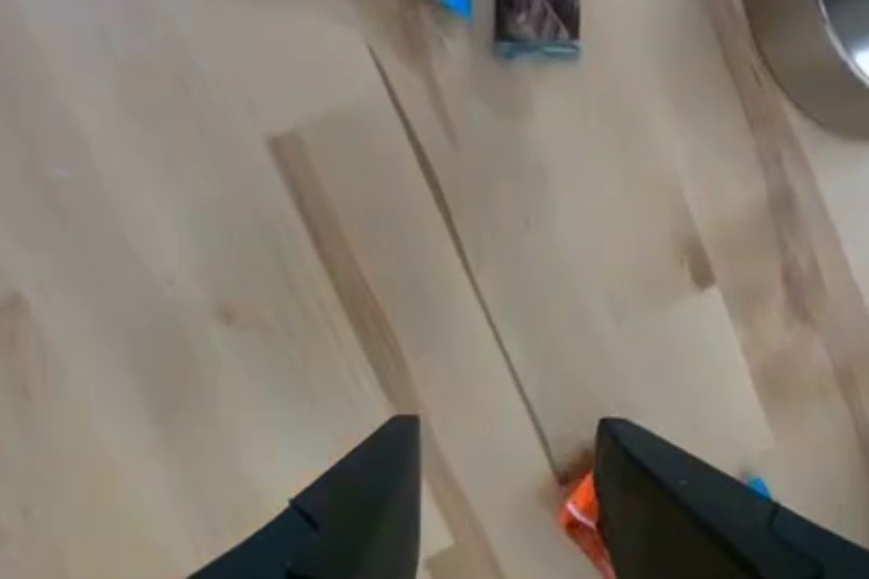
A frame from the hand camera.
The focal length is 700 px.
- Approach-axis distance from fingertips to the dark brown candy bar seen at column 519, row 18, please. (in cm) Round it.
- 15 centimetres
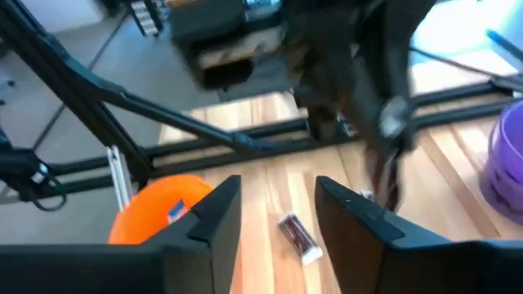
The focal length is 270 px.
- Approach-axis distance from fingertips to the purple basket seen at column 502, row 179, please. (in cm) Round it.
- 20 centimetres
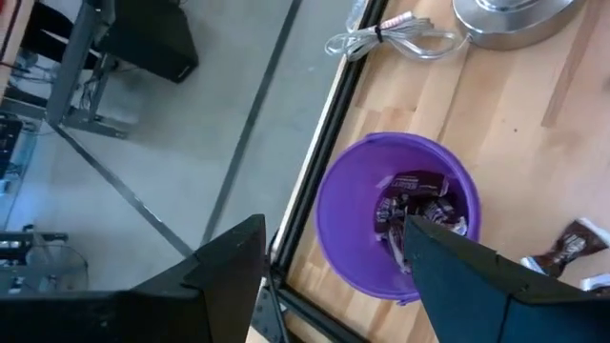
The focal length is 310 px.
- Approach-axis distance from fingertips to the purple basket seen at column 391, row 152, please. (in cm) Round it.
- 21 centimetres
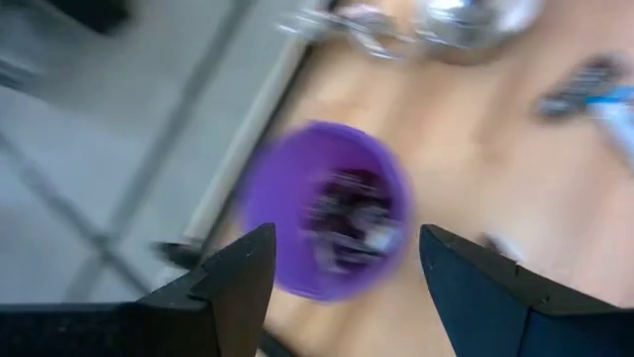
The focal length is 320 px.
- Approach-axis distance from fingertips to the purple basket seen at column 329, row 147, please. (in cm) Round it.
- 21 centimetres
